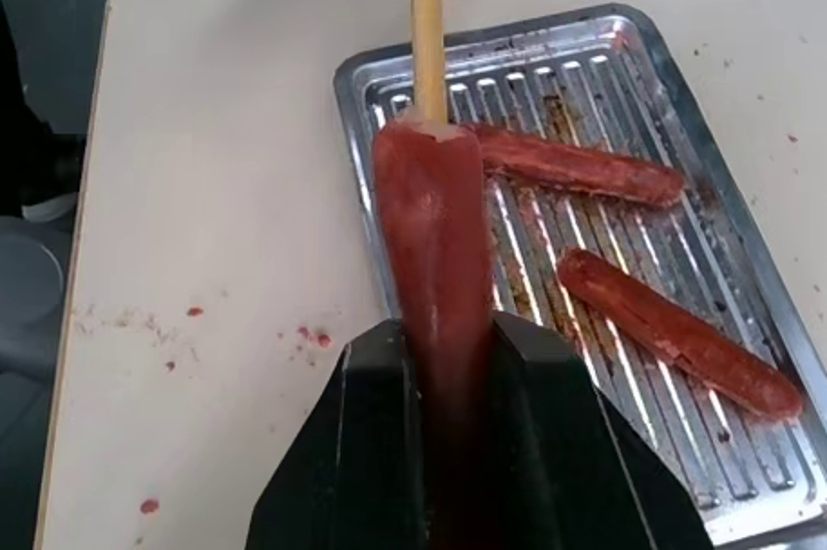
Does the slim glossy reddish-brown sausage near (674, 333) fall short of being as close to the camera as the wooden skewer near (426, 24)?
yes
If this photo were mirrored left to right, would the slim glossy reddish-brown sausage near (674, 333) end up on the left half?
yes
Were the photo reflected across its vertical midline, where would the slim glossy reddish-brown sausage near (674, 333) end up, left or right?
left
